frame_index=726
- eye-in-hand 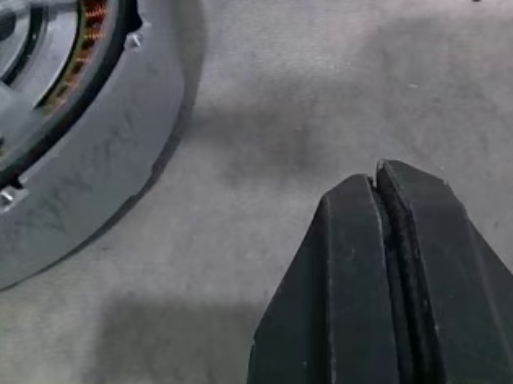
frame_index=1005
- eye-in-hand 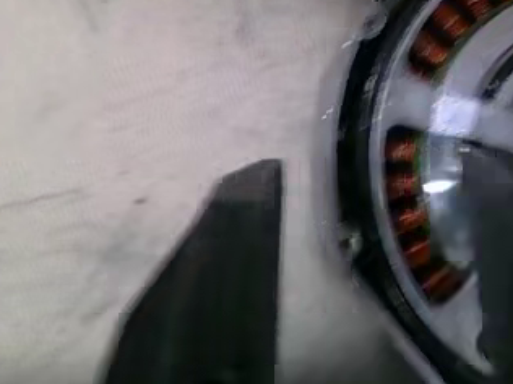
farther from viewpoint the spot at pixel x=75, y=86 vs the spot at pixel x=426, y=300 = the spot at pixel x=75, y=86
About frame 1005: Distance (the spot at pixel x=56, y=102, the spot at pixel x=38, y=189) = 0.7 inches
